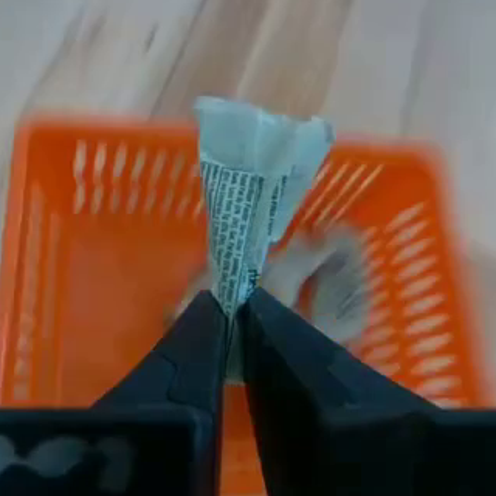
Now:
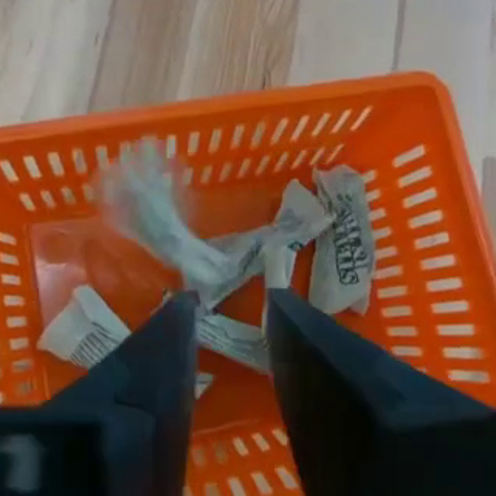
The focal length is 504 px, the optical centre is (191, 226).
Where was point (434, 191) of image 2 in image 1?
[424, 245]
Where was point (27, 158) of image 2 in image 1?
[99, 151]
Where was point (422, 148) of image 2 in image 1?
[417, 209]
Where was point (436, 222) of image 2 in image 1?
[423, 271]
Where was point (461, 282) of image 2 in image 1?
[440, 323]
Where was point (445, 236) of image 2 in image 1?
[430, 283]
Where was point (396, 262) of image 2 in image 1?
[384, 309]
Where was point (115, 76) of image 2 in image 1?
[167, 118]
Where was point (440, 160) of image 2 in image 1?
[432, 219]
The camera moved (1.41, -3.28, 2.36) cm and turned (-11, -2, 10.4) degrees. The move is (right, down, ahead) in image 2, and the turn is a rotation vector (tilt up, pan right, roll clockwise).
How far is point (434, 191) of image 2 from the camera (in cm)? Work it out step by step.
Same point in image 1: (424, 245)
Lens distortion: small
With the camera's turn undone = (424, 245) rotated by (11, 2, -10.4) degrees = (441, 102)
Shift in y = 102 - 191 = -89 px
Pixels from centre = 102 - 226 = -124 px
Depth = (focal length × move down - pixels from centre × move ahead) / shift = (504 × (-3.28) - (-124) × 2.36) / (-89) = (-1653.12 - (-292.64)) / (-89) = -1360.48 / (-89) = 15.3 cm
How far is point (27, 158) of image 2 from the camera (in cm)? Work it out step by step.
Same point in image 1: (99, 151)
Lens distortion: small
With the camera's turn undone = (99, 151) rotated by (11, 2, -10.4) degrees = (92, 67)
Shift in y = 67 - 158 = -91 px
Pixels from centre = 67 - 226 = -159 px
Depth = (focal length × move down - pixels from centre × move ahead) / shift = (504 × (-3.28) - (-159) × 2.36) / (-91) = (-1653.12 - (-375.24)) / (-91) = -1277.88 / (-91) = 14.0 cm
